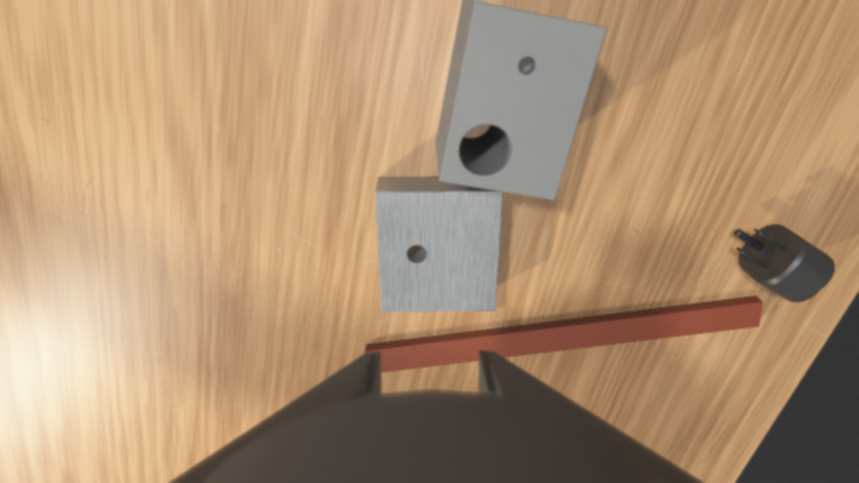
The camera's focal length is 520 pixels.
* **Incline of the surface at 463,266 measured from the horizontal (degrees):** 0
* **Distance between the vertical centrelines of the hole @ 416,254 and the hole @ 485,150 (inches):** 2.8
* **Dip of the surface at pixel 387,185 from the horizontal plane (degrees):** 89
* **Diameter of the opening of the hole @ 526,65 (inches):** 0.3
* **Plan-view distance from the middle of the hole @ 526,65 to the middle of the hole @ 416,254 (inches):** 4.2
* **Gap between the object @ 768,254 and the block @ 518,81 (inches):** 4.7
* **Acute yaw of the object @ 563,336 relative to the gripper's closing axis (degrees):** 7
